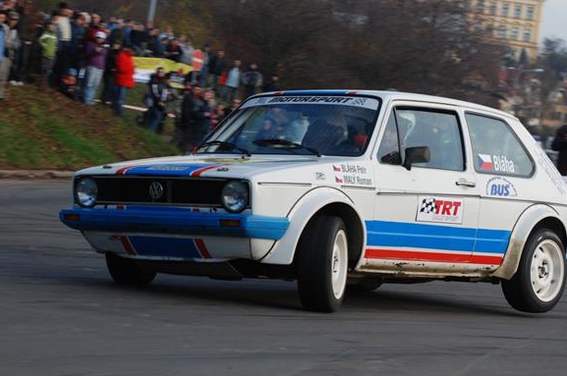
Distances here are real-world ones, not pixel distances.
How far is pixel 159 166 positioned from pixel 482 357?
2.58 metres

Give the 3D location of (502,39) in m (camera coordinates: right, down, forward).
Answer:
(8.33, -5.64, 44.62)

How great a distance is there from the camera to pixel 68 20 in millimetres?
24028

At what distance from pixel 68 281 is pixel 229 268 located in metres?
1.67

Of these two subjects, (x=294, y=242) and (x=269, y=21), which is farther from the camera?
(x=269, y=21)

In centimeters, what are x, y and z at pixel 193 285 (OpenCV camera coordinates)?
(-74, 80, 962)

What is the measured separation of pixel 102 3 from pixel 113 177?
37.9 metres

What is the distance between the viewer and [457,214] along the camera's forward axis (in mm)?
9062

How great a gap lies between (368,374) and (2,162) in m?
15.9

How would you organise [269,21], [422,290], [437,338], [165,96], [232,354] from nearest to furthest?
[232,354] < [437,338] < [422,290] < [165,96] < [269,21]

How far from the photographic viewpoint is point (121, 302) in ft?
26.1

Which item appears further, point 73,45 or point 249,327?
point 73,45

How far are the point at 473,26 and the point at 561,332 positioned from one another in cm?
3391

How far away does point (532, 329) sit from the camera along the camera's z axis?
29.0 feet

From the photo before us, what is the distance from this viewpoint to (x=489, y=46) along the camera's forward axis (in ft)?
137

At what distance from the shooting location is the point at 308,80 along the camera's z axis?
36.5m

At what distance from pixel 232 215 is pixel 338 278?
3.42 feet

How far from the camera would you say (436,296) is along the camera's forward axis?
34.9ft

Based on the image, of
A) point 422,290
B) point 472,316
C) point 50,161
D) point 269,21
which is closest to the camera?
point 472,316

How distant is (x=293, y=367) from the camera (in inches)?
245

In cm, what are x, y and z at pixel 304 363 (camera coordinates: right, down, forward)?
(11, 95, 635)

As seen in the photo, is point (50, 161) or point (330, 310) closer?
point (330, 310)

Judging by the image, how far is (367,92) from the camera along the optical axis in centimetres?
910
